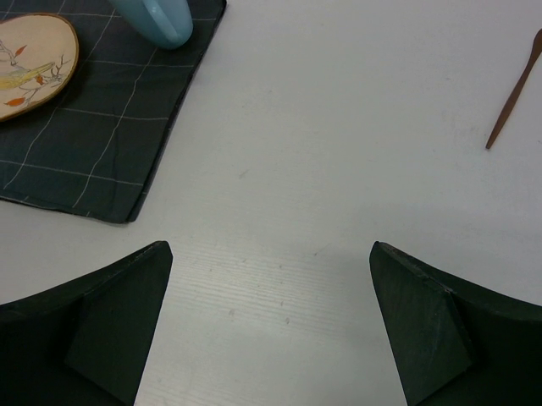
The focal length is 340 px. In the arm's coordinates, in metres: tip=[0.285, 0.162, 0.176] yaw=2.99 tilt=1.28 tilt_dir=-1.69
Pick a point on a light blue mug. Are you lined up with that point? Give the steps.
Light blue mug: at (163, 21)
Going straight down, the gripper lands at: (292, 301)
Offset right in the picture ≈ -0.143 m
Offset up in the picture ≈ 0.318 m
Picture right, in the arm's axes = (cos(yaw), sin(yaw)) = (cos(2.99), sin(2.99)) = (-0.989, 0.151)
Picture up, in the arm's axes = (-sin(yaw), cos(yaw)) = (-0.151, -0.989)
Move = offset right * picture right + offset up * picture up = -0.143 * (-0.989, 0.151) + 0.318 * (-0.151, -0.989) = (0.093, -0.336) m
Goal = tip + move = (0.285, 0.162) + (0.093, -0.336) = (0.378, -0.174) m
Length of the move = sqrt(0.093^2 + (-0.336)^2) = 0.349 m
Lined up (within 0.02 m)? 0.349 >= 0.02, so no
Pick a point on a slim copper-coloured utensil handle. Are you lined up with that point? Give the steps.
Slim copper-coloured utensil handle: at (494, 135)
Going straight down, the gripper lands at: (292, 301)
Offset right in the picture ≈ 0.218 m
Offset up in the picture ≈ 0.165 m
Picture right, in the arm's axes = (cos(yaw), sin(yaw)) = (cos(2.99), sin(2.99)) = (-0.989, 0.151)
Picture up, in the arm's axes = (-sin(yaw), cos(yaw)) = (-0.151, -0.989)
Move = offset right * picture right + offset up * picture up = 0.218 * (-0.989, 0.151) + 0.165 * (-0.151, -0.989) = (-0.241, -0.130) m
Goal = tip + move = (0.285, 0.162) + (-0.241, -0.130) = (0.044, 0.032) m
Length of the move = sqrt((-0.241)^2 + (-0.130)^2) = 0.274 m
Lined up (within 0.02 m)? 0.274 >= 0.02, so no
